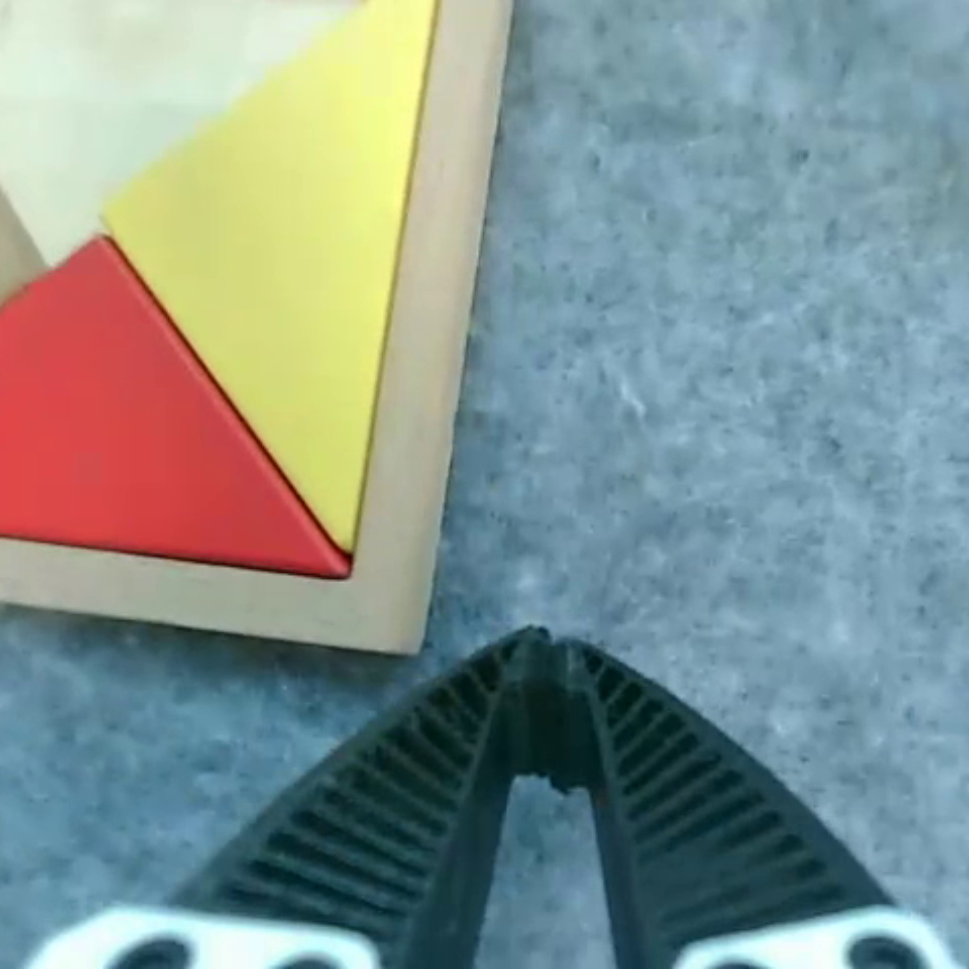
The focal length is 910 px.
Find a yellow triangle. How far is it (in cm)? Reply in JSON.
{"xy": [261, 231], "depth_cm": 13.9}
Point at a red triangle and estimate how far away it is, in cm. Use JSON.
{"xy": [91, 435], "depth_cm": 13.7}
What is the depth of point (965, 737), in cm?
13.0
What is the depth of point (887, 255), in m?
0.14
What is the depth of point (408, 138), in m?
0.14
